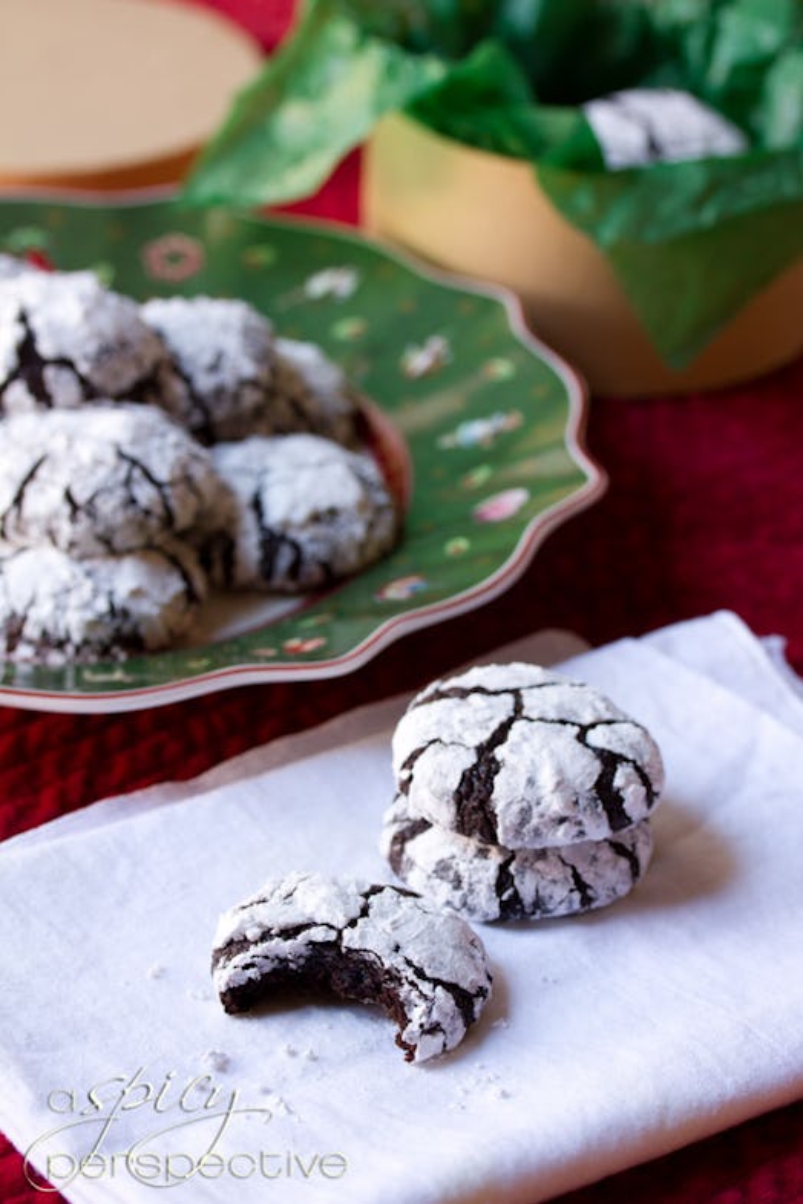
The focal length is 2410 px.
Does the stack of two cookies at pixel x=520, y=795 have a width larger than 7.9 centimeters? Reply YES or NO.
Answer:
NO
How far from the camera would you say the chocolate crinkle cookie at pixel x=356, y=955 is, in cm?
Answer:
approximately 43.1 centimeters
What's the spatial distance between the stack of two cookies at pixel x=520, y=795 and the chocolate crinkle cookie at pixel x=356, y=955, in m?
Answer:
approximately 0.044 meters
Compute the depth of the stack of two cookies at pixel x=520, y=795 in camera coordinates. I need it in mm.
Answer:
approximately 448 millimeters
